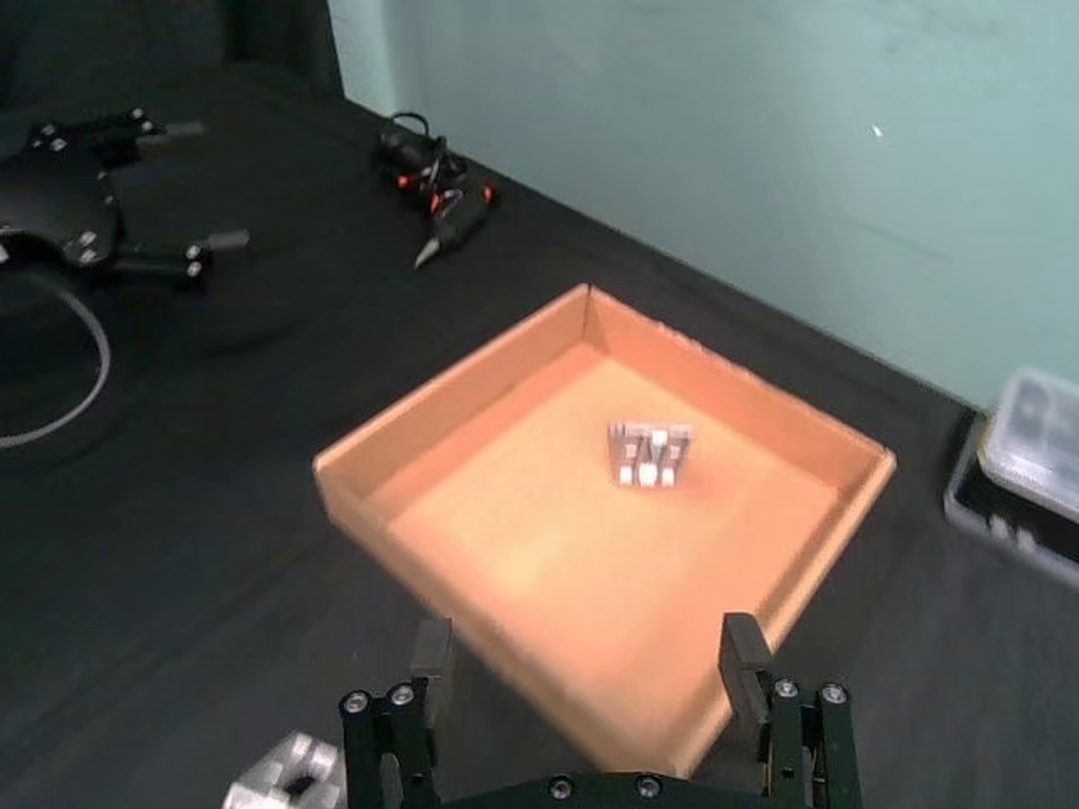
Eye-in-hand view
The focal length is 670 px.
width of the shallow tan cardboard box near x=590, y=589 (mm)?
200 mm

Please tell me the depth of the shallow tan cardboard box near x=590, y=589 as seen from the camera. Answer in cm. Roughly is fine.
31 cm

